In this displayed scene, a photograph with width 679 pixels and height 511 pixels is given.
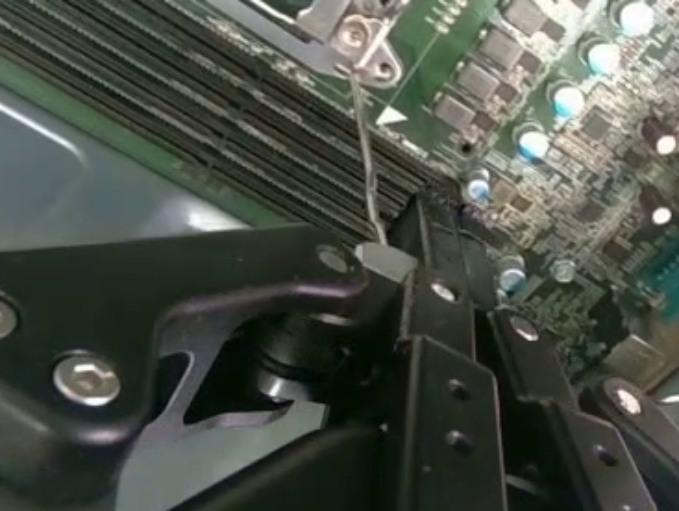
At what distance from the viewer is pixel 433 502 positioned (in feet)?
0.23

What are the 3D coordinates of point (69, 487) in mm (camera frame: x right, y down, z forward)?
(-25, 21, 68)

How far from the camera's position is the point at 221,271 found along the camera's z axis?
9.6 cm

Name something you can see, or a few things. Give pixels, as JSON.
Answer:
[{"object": "thin wire locking lever", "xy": [367, 143]}]

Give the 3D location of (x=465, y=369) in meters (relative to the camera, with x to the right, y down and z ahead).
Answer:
(0.017, 0.015, 0.096)

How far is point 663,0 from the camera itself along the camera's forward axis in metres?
0.19

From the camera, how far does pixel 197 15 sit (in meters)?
0.20

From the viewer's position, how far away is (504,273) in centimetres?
22.1

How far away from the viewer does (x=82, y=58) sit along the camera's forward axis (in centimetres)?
20.6

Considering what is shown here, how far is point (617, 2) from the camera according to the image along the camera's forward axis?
18.7cm

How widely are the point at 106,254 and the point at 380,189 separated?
0.451ft

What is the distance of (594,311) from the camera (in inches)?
9.17

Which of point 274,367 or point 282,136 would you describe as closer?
point 274,367

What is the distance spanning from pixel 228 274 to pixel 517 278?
144mm

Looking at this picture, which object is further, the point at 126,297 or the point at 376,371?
the point at 376,371

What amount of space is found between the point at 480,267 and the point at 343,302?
0.137 ft

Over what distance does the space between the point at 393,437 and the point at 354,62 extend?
5.34 inches

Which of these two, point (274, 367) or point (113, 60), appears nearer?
point (274, 367)
